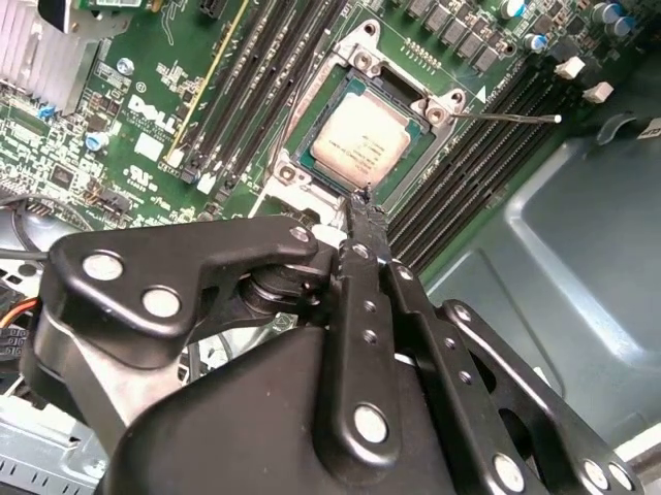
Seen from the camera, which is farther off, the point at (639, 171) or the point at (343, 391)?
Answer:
The point at (639, 171).
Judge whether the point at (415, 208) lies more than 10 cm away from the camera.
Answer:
Yes.
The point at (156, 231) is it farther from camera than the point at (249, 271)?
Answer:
No.
